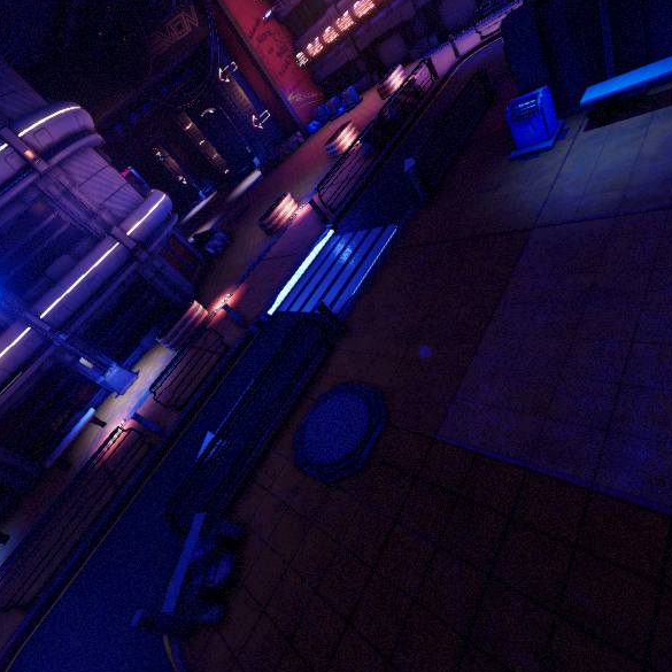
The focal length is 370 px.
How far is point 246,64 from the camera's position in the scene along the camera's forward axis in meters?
27.6

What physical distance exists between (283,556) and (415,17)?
3012 cm

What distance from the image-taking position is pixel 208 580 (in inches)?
237

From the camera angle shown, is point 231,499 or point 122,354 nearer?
point 231,499

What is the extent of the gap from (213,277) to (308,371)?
12718mm

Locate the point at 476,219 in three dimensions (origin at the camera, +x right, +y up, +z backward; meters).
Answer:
(3.42, 2.84, -9.12)

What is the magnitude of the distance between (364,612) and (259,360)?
7558 mm

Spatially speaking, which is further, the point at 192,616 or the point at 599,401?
the point at 192,616

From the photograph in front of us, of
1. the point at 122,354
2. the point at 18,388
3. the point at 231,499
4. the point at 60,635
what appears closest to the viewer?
the point at 231,499

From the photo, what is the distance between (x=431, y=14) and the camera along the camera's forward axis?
23.1m

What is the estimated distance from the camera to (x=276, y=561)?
19.9 ft

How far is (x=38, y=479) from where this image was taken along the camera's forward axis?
15.0m

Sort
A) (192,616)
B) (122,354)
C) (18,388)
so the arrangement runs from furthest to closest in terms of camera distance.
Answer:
(122,354) > (18,388) > (192,616)

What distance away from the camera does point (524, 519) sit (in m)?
4.49

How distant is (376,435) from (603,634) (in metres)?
3.66

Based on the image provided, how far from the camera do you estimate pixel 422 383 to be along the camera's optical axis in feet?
22.2

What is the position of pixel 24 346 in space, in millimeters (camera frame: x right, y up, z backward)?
(-12038, -402, -13911)

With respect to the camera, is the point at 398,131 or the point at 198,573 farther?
the point at 398,131

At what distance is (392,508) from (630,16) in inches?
429

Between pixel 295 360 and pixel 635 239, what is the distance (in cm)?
751

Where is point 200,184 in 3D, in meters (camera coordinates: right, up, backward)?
(-16.26, 18.14, -43.76)

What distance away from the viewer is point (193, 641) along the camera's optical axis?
596 centimetres

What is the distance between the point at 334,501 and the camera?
618 cm
